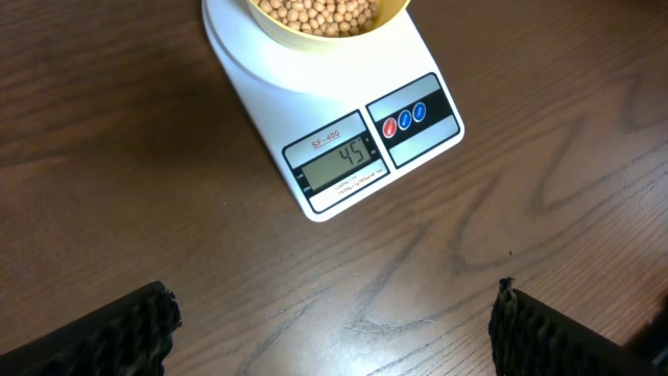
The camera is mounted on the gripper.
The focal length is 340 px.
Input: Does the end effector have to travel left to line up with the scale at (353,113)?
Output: Nope.
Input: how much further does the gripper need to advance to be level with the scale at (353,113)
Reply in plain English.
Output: The along-axis distance from the fingertips to the scale at (353,113) works out to 18.3 cm.
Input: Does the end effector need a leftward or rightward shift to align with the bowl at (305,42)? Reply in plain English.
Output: Aligning the TCP with the bowl at (305,42) requires a shift to the left.
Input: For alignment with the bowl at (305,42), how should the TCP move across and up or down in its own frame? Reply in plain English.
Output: In the gripper's frame, pointing the fingers straight at the bowl at (305,42) calls for a shift of 1.8 cm to the left and 6.2 cm up.
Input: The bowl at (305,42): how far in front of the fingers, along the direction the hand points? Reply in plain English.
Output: Along where the gripper points, the separation between its tips and the bowl at (305,42) is 14.4 cm.
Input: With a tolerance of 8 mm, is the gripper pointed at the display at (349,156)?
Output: Nope.
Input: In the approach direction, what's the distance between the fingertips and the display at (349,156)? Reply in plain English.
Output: The approach-axis offset between the TCP and the display at (349,156) is 16.9 cm.
